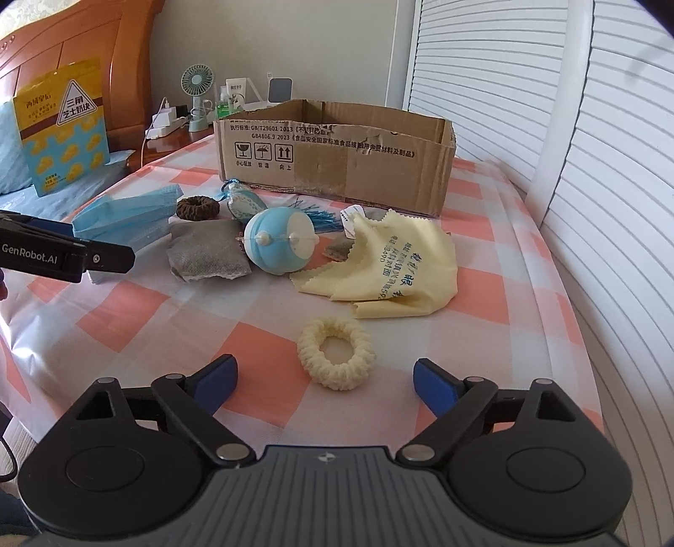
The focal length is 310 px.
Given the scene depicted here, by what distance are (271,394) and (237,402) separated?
17 millimetres

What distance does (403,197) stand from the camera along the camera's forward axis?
292 mm

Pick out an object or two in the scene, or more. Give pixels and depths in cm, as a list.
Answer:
- counter [168, 320]: 18.1 cm
- cream scrunchie [337, 354]: 17.0 cm
- box [337, 155]: 28.5 cm

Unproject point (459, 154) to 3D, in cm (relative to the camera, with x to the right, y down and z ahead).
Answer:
(31.7, -32.2, 65.6)

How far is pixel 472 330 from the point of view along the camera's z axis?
18.5 centimetres

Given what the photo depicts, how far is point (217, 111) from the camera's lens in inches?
30.43

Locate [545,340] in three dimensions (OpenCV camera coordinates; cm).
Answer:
(15.3, 3.6, 17.9)

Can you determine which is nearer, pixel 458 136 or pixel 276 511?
pixel 276 511

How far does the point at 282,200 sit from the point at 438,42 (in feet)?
2.552

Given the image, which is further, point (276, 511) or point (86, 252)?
point (86, 252)

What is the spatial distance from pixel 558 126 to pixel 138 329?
515 mm

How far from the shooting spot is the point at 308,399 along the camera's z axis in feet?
0.483

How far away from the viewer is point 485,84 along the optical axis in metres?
0.495

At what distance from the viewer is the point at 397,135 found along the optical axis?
25.5 cm

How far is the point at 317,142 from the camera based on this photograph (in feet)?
0.928

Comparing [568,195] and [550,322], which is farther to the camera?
[568,195]

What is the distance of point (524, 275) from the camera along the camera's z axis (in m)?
0.235

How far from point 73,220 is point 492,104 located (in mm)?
690
